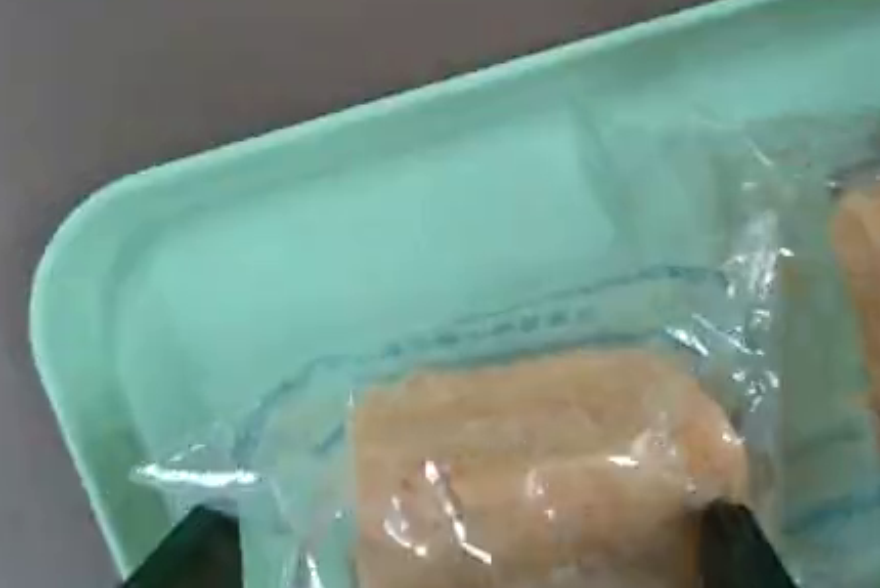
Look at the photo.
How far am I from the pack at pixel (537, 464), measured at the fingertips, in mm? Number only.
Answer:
26
